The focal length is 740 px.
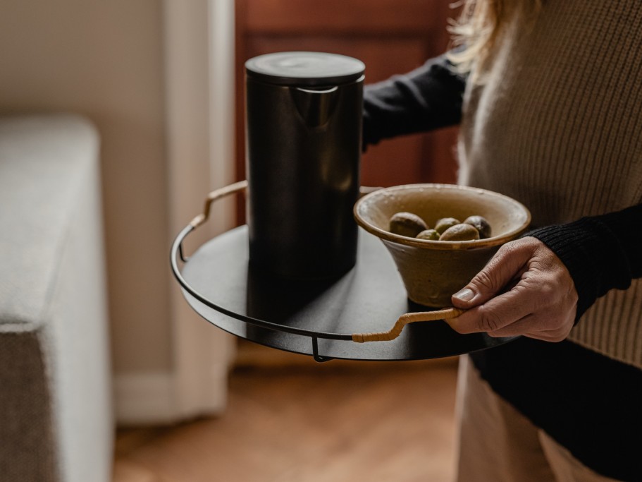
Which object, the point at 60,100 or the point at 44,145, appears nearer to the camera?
the point at 44,145

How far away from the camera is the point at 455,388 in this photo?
1.88 meters

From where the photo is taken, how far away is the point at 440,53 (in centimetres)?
176

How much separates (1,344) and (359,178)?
0.39 metres

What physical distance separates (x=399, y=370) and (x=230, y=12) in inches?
38.5

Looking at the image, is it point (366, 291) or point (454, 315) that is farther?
point (366, 291)

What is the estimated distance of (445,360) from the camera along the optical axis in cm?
196

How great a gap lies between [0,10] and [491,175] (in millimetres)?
997

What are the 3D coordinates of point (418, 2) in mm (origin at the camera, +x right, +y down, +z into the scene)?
(227, -555, 1738)

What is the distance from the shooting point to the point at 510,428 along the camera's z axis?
94 cm

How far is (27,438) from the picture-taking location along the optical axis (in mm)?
778

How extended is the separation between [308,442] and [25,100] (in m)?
0.93

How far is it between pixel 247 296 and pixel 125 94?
92 centimetres

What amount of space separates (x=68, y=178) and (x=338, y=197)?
566mm

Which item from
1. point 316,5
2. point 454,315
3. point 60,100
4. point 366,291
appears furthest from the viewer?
point 316,5

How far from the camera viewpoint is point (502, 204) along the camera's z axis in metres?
0.68

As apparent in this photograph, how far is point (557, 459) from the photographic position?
34.0 inches

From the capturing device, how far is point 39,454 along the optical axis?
0.79m

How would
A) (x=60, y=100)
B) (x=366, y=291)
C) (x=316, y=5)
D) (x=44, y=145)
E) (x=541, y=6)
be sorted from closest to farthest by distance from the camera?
(x=366, y=291) < (x=541, y=6) < (x=44, y=145) < (x=60, y=100) < (x=316, y=5)

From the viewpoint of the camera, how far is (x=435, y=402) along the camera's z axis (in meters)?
1.82

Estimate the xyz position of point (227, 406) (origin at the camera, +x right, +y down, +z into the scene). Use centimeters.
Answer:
(-23, 40, 179)

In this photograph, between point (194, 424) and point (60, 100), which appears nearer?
point (60, 100)

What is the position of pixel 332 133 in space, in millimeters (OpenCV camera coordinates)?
(11, -94, 654)
